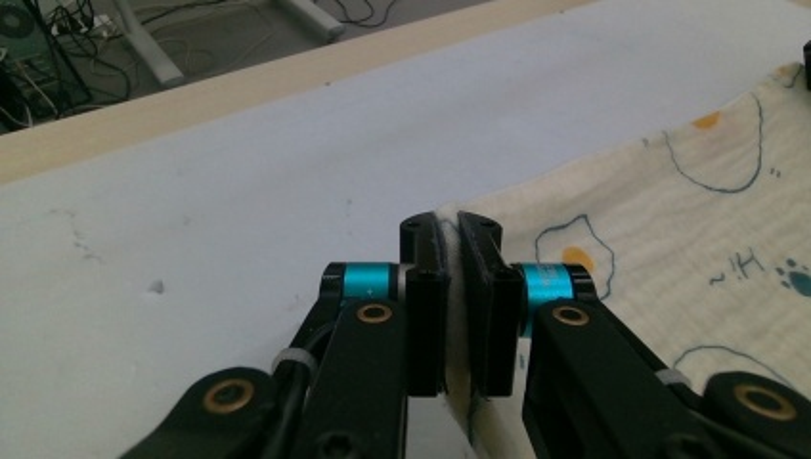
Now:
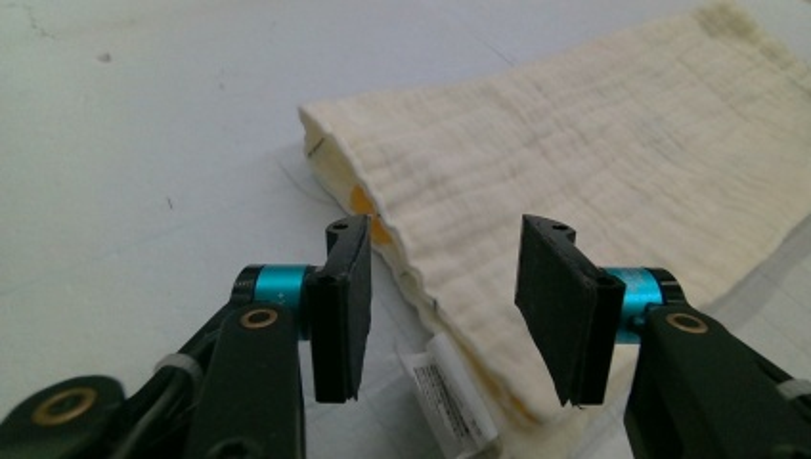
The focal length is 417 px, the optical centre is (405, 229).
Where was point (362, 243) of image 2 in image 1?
on the gripper
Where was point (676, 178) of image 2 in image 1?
out of view
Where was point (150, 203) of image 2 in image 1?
out of view
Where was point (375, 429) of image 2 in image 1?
out of view
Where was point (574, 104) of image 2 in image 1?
[752, 313]
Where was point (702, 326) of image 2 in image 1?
on the gripper
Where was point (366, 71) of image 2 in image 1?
hidden
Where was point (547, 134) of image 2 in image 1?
hidden
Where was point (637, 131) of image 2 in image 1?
out of view
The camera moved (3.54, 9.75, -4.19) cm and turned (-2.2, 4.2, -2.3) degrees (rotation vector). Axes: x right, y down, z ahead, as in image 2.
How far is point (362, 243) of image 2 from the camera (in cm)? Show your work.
Same point in image 1: it moves with the camera, so can't triangulate
Depth by eye ≈ 9.0 cm
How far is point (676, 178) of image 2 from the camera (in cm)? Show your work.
Same point in image 1: out of view, so can't triangulate
Depth by eye ≈ 19.1 cm
